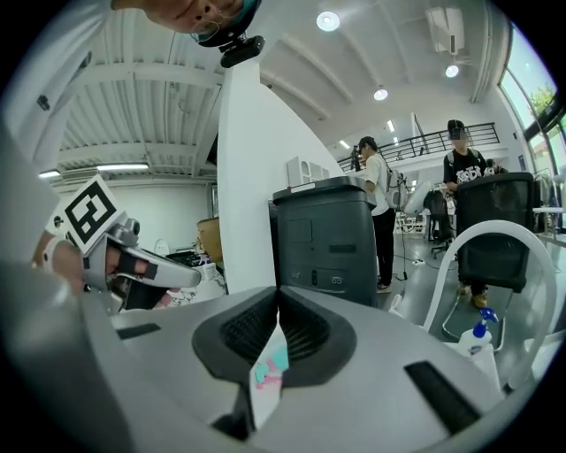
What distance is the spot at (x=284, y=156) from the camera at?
2.0 m
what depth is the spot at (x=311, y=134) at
2.7 m
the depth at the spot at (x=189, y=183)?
3.3 m
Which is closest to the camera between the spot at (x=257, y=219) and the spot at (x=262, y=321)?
the spot at (x=262, y=321)
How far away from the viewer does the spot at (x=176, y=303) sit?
0.6 m
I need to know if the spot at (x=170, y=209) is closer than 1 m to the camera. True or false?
false
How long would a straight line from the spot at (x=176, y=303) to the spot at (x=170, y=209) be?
3.6 m
